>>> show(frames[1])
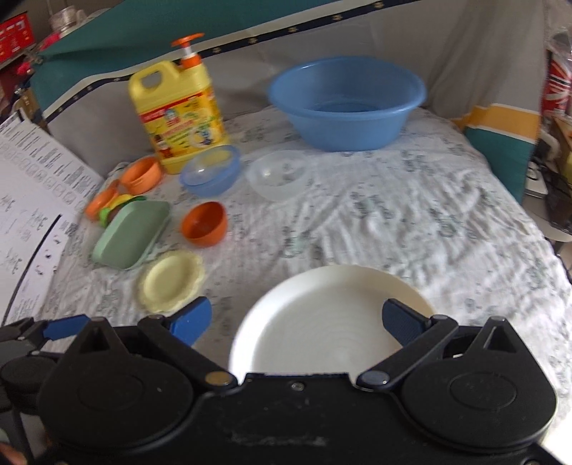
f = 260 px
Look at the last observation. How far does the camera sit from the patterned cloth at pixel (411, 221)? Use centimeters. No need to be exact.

30

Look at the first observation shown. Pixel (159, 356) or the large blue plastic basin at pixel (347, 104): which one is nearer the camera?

pixel (159, 356)

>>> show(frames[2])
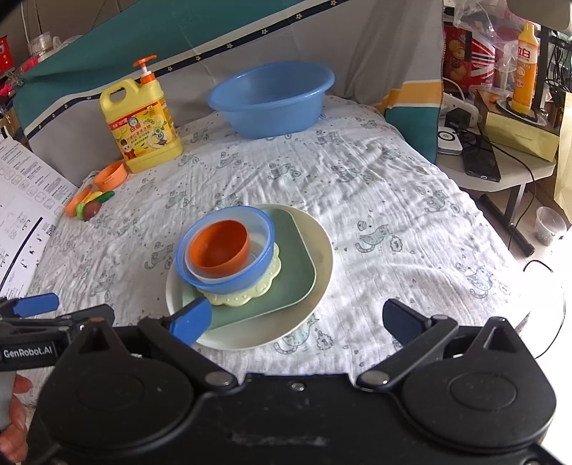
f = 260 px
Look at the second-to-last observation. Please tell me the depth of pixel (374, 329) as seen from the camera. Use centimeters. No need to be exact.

23

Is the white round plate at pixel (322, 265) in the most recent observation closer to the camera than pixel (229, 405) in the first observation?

No

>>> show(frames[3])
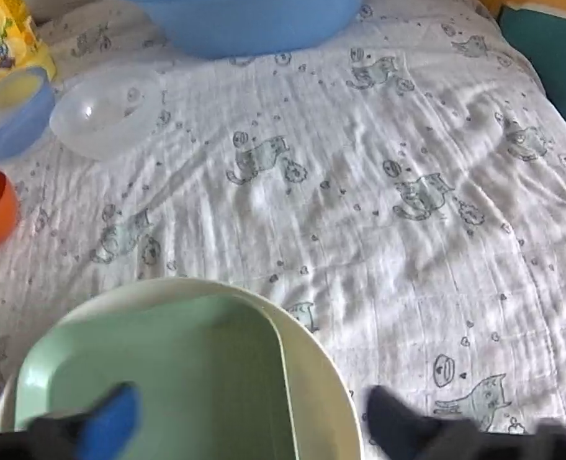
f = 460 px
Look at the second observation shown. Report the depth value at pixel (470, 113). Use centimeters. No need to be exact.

50

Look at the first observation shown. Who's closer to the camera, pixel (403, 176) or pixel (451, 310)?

pixel (451, 310)

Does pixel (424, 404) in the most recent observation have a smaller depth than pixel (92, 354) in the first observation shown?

No

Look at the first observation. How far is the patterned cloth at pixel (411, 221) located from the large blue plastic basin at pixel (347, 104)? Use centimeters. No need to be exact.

35

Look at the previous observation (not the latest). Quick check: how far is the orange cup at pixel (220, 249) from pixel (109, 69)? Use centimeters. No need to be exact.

70

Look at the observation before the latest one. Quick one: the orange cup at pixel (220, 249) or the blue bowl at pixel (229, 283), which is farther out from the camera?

orange cup

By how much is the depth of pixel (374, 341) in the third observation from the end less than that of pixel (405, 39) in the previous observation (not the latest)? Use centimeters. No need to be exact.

24

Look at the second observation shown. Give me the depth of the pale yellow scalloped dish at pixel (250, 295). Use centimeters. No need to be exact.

25

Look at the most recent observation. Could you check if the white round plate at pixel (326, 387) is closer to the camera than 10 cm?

No

